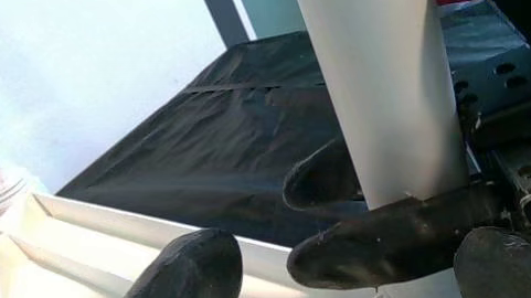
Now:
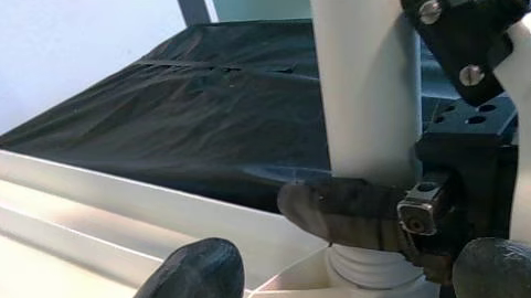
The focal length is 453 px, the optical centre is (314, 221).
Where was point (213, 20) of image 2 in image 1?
[252, 38]
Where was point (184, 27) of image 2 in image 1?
[225, 49]
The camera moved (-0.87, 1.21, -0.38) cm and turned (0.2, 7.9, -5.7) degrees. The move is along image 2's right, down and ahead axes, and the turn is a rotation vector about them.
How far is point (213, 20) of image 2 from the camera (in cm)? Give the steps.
Same point in image 1: (252, 38)
Lens distortion: small
Without the rotation = (252, 38) rotated by (-0.2, -7.9, 5.7) degrees = (206, 27)
Disparity in x = 206 - 213 = -7 px, too small to triangulate
Estimated depth ~ 78.1 cm
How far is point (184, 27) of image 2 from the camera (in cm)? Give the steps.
Same point in image 1: (225, 49)
Lens distortion: small
Without the rotation = (225, 49) rotated by (-0.2, -7.9, 5.7) degrees = (177, 33)
Disparity in x = 177 - 184 = -7 px, too small to triangulate
Estimated depth ~ 73.1 cm
